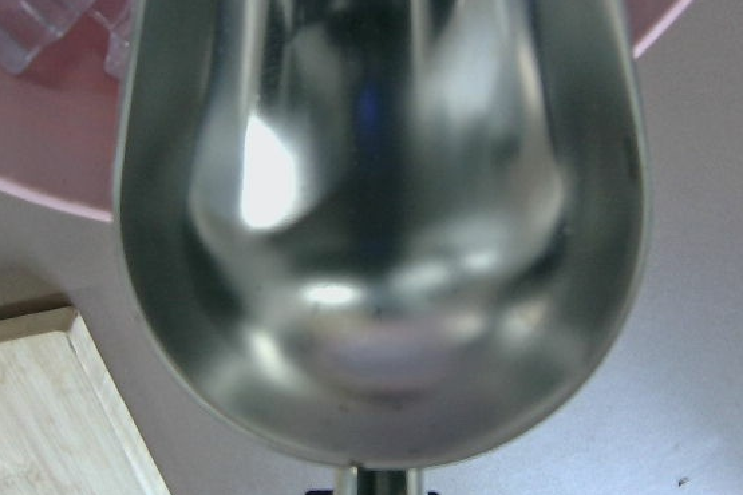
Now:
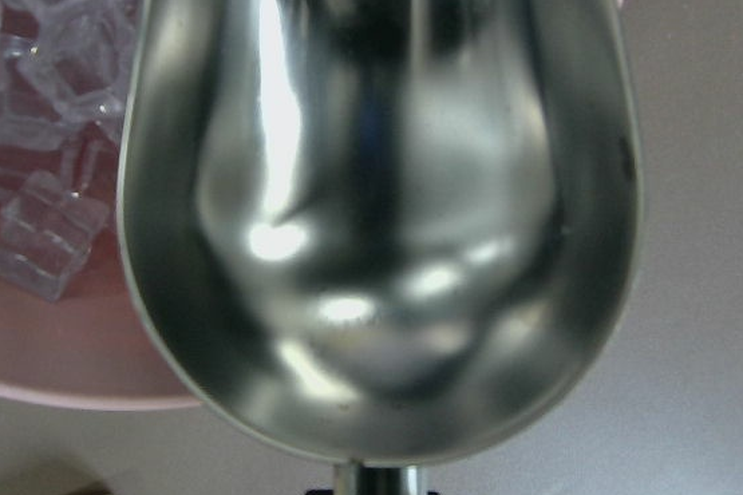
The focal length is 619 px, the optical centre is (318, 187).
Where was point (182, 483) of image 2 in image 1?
hidden
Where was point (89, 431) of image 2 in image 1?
[57, 243]
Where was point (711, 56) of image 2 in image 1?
out of view
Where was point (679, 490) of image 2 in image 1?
[617, 393]
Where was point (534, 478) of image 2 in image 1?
hidden
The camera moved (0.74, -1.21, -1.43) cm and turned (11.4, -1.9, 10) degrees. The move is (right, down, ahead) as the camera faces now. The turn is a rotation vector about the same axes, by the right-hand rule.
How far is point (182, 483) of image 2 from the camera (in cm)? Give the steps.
In image 1: hidden, so can't triangulate
Depth by eye ≈ 25.8 cm
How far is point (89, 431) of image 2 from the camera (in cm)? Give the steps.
In image 1: (57, 243)
Lens distortion: small
With the camera's turn undone = (57, 243) rotated by (-11.4, 1.9, -10) degrees = (94, 414)
Disparity in y = 414 − 431 = -17 px
Pixels from centre = 414 − 187 = 227 px
Depth = (focal length × move down − pixels from centre × move ahead) / disparity = (619 × (-1.21) − 227 × (-1.43)) / (-17) = (-748.99 − (-324.61)) / (-17) = -424.38 / (-17) = 25.0 cm
